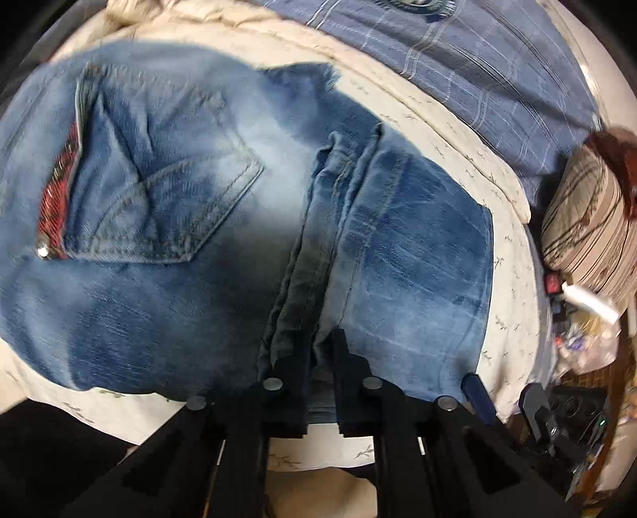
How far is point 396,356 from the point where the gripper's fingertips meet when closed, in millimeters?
51

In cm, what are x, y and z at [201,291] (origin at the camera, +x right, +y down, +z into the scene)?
(-5.3, 0.8, 10.4)

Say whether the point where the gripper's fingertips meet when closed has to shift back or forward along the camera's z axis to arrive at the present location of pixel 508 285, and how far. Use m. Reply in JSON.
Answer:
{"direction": "forward", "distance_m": 0.118}

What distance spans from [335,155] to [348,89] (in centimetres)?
14.6

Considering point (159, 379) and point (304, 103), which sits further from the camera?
point (304, 103)

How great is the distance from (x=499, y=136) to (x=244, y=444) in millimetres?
554

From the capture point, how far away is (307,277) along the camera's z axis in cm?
12.3

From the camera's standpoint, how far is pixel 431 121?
0.852ft

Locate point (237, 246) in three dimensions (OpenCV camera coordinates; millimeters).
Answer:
(-38, -14, 114)

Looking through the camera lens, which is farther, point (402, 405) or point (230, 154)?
point (230, 154)

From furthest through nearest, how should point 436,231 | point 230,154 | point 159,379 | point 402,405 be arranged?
point 436,231 → point 230,154 → point 159,379 → point 402,405

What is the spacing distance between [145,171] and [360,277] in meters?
0.12

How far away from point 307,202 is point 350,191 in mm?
24

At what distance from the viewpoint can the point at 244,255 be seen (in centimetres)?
11.5

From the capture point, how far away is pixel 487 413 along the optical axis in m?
0.14

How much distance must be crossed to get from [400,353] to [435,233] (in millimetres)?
78

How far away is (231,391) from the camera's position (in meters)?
0.10

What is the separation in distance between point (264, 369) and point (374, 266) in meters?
0.08

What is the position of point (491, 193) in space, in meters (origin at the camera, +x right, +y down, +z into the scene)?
(0.257, -0.120, 0.281)

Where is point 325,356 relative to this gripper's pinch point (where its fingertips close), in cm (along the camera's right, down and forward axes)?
(0.4, 0.4, -1.8)

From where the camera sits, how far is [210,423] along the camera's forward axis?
60 millimetres

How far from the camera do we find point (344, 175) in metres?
0.13

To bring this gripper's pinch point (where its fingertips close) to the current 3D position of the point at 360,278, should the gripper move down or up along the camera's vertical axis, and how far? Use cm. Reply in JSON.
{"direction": "up", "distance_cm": 3.3}

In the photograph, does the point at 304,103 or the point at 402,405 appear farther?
the point at 304,103

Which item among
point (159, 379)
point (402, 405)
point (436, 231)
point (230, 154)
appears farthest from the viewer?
point (436, 231)

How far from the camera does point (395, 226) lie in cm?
13.2

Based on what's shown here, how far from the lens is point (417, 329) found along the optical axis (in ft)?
0.47
